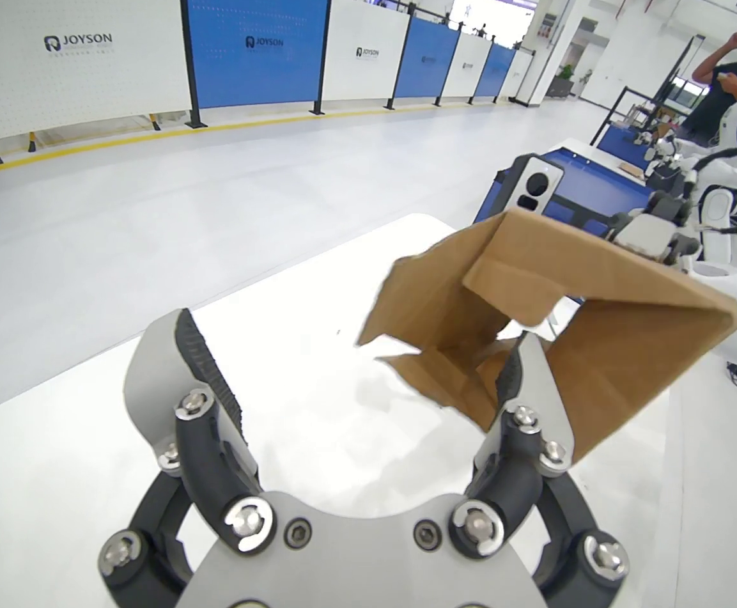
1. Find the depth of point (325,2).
2.91 m.
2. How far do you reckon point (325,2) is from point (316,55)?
0.44 m.
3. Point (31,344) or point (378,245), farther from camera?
Point (31,344).
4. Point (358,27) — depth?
3.30 m.
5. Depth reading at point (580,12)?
4.63 m.
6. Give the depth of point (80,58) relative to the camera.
1.81 m.
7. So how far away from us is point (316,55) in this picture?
3.16 m.
